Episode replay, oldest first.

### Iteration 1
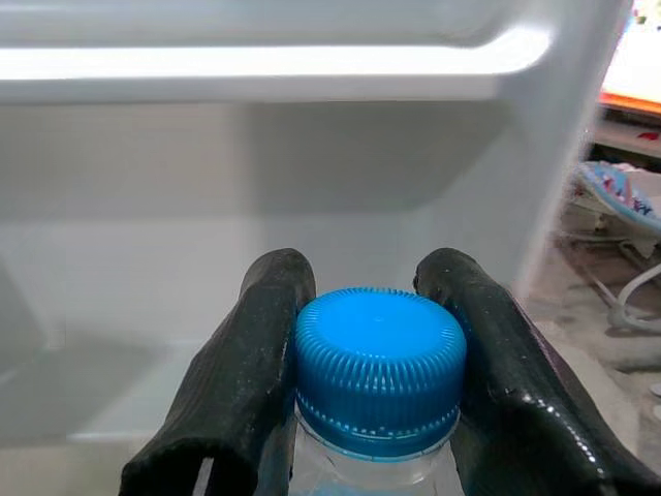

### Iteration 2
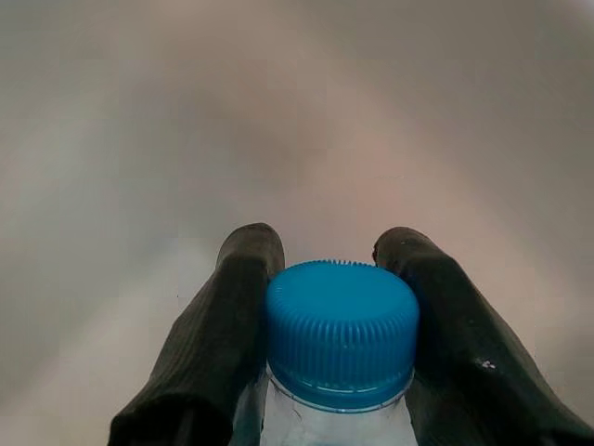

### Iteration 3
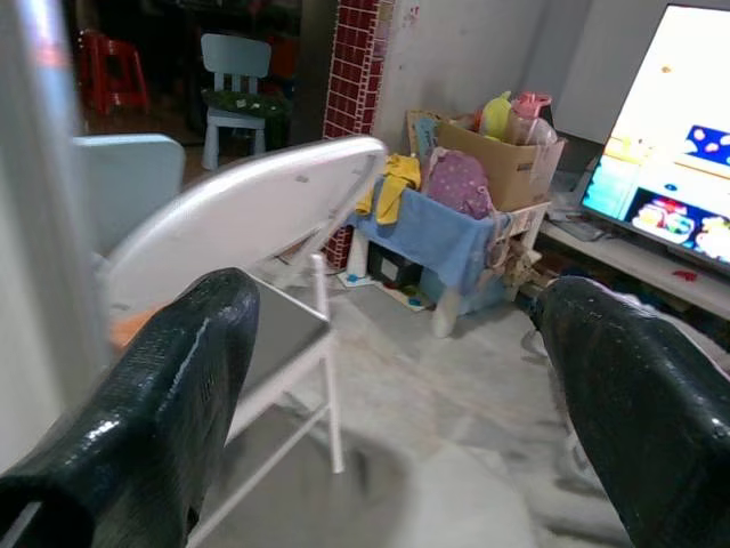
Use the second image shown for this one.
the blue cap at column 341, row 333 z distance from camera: 2.4 inches
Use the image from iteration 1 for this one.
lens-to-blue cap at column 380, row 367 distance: 2.3 inches
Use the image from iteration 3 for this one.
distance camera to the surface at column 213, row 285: 3.4 inches
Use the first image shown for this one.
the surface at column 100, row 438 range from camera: 10.1 inches
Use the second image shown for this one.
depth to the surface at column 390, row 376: 2.5 inches
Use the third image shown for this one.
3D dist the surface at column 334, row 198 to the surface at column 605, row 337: 21.2 inches
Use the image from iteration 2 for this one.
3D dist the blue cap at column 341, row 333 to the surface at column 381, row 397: 0.6 inches
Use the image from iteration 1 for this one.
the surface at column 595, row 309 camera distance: 48.0 inches
